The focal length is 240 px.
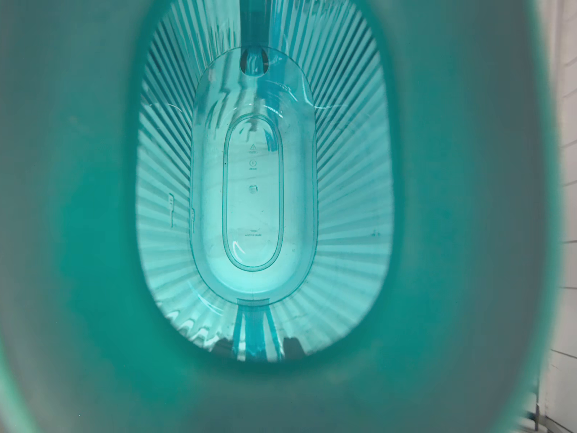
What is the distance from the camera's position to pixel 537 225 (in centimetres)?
7.1

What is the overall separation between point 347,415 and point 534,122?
0.096 meters

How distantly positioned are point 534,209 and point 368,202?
60mm

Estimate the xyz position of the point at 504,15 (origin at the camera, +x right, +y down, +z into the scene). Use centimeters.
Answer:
(6.1, -5.3, 7.7)

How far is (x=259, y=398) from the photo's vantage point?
0.395 feet

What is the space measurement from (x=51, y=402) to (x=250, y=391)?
50 mm

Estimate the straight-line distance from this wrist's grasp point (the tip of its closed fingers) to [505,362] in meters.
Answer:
0.072

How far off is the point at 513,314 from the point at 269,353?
0.123m

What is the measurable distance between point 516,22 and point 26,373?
0.157 m

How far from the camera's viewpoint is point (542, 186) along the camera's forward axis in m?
0.072

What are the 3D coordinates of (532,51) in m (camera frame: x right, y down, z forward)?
(0.067, -0.043, 0.076)

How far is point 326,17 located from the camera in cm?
13.3

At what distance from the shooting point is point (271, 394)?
0.237 feet

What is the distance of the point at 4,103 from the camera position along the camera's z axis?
5.2 cm

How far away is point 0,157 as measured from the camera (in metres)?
0.052

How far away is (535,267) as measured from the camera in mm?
70

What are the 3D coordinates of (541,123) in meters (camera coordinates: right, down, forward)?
(0.067, -0.023, 0.074)

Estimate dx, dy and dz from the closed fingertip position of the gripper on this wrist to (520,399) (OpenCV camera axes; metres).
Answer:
(0.065, -0.011, -0.031)

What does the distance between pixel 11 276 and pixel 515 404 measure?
12.8cm

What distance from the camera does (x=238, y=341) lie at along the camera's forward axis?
4.84 inches
